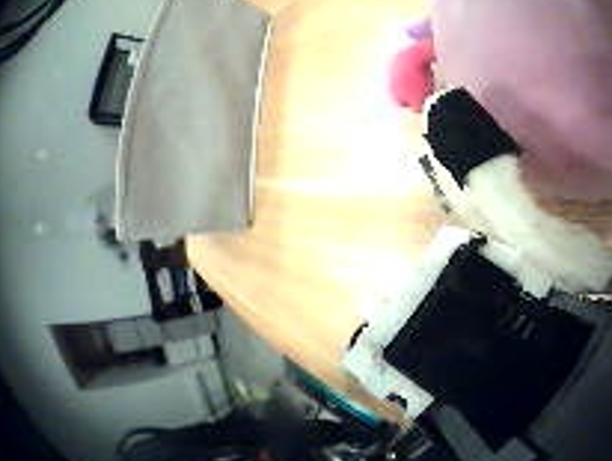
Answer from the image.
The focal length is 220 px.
the depth at the surface at (271, 34)?
A) 463 millimetres
B) 138 millimetres
C) 253 millimetres
D) 846 millimetres
C
Find the distance between the surface at (197, 319) and the camera.
A) 745 millimetres
B) 2690 millimetres
C) 1416 millimetres
B
For my depth test, please say which of the surface at (319, 352) and the surface at (245, 179) is the farther object.
A) the surface at (319, 352)
B) the surface at (245, 179)
B
